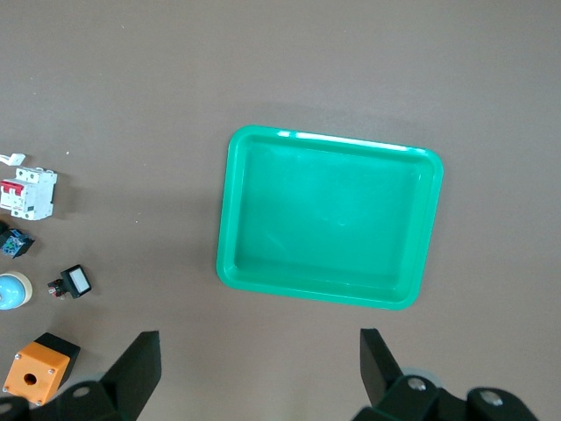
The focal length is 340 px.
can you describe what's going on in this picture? an empty green tray sits on a plain grey-brown surface, seen from above. along the left side there are some small electrical-looking parts, including a white one with a red piece, a blue round one and an orange and black box. two black gripper fingers poke in from the bottom edge.
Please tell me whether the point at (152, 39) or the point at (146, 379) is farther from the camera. the point at (152, 39)
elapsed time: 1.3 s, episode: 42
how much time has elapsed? 1.3 s
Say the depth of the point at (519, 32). 50.6 cm
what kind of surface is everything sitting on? it's a plain, smooth grey-brown surface.
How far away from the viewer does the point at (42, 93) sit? 54.2 cm
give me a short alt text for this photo top-down view of an empty green tray with small electrical-looking parts to its left and black gripper fingers below.
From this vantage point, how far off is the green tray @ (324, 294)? 54.9 cm
